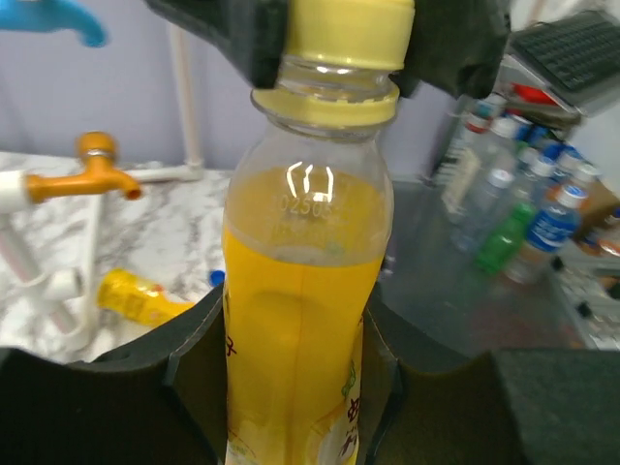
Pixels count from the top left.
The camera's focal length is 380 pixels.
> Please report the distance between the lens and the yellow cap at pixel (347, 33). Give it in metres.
0.064 metres.
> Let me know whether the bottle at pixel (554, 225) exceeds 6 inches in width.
No
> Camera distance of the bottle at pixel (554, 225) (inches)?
Depth: 24.8 inches.
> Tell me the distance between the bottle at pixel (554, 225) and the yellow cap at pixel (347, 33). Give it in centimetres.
69.3 centimetres or so.
